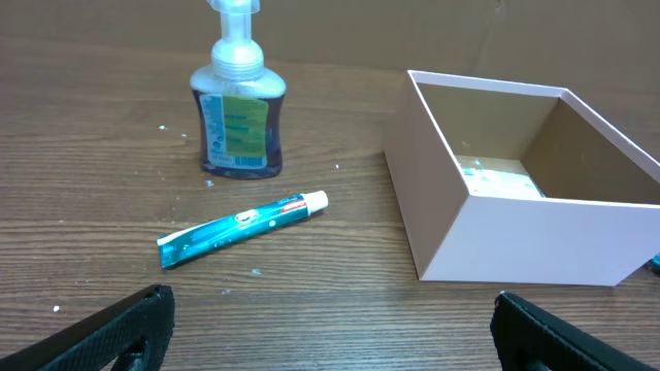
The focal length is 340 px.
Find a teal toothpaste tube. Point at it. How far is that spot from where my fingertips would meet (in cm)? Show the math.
Where the fingertips would meet: at (327, 305), depth ≈ 9.5 cm
Teal toothpaste tube: at (211, 236), depth ≈ 27.0 cm
Ahead = object depth - fingertip depth = 27.0 - 9.5 = 17.5 cm
Right of the fingertips ≈ -9.5 cm
Down from the fingertips ≈ 0.7 cm
Distance = √(ahead² + right² + down²) = √(17.5² + (-9.5)² + 0.7²) = 19.9 cm
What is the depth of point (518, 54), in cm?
61.9
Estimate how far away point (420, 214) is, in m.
0.29
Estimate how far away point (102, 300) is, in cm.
23.3
